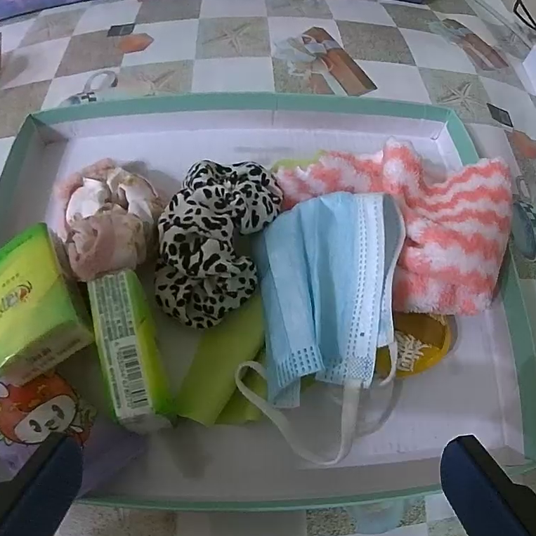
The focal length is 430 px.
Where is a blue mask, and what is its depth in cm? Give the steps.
Location: (326, 260)
Opposite edges: (304, 458), (340, 192)
Size in pixels = sqrt((340 - 304)^2 + (458 - 192)^2) = 268 px
Real size ≈ 12.6 cm
Distance = focal length * real size / size in pixels = 430 * 12.6 / 268 = 20.2 cm
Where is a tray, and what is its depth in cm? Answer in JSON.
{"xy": [482, 390], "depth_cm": 20.8}
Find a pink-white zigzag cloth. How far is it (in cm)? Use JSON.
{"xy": [459, 218], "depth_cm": 18.7}
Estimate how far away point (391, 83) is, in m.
0.296
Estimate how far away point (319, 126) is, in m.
0.268
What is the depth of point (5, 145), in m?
0.270
